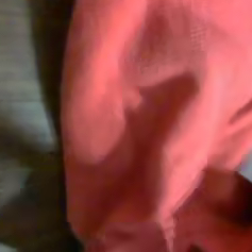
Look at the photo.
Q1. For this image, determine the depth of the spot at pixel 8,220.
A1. 78 mm

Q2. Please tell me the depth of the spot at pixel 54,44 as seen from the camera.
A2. 70 mm

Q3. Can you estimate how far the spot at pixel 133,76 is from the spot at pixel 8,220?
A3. 43 mm

